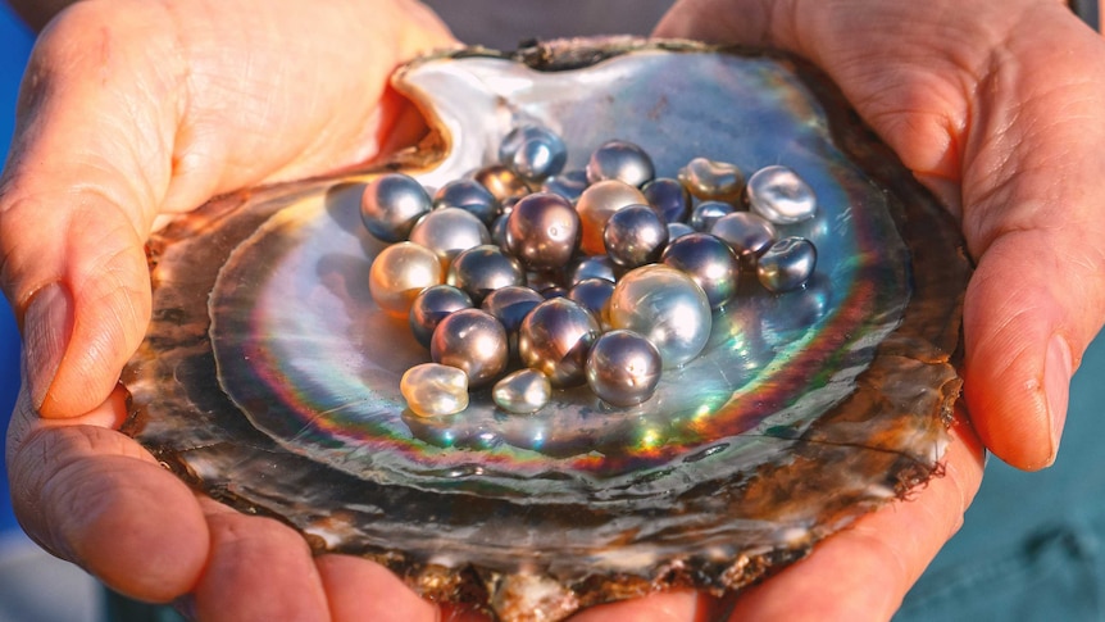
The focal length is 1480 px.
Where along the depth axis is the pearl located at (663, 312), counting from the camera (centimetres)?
20.6 centimetres.

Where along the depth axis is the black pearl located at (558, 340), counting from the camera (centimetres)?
20.5 centimetres.

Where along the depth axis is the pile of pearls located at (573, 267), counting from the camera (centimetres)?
23.5 centimetres.

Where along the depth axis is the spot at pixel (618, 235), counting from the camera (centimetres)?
22.6 centimetres.

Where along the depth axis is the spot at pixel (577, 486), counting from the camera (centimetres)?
18.6 centimetres.

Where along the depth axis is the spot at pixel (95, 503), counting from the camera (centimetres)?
17.0 centimetres.

